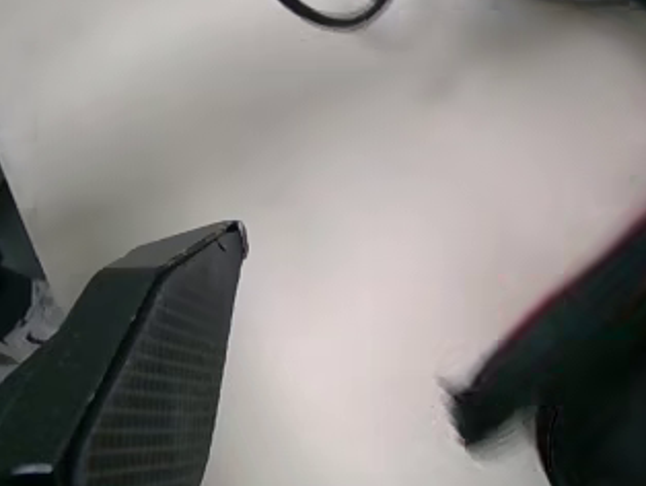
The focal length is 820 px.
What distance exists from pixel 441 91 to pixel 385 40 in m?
0.037

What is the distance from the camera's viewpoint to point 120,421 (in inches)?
2.79

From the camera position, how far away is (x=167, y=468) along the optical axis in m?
0.081

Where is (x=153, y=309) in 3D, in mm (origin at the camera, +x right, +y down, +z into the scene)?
(-15, 6, 78)

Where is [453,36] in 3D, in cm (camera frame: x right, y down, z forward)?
(5.5, -8.7, 33.3)

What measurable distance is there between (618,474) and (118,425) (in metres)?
0.206

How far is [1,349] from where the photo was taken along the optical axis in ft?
3.504

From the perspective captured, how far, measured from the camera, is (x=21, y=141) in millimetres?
372

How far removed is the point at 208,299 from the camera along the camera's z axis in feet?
0.316

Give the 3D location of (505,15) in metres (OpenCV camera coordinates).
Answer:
(0.077, -0.096, 0.331)

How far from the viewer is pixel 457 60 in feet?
1.075

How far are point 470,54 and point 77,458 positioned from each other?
0.290 m

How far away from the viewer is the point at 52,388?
70 millimetres

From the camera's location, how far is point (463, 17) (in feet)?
1.103

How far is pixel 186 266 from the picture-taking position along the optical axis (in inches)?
3.42
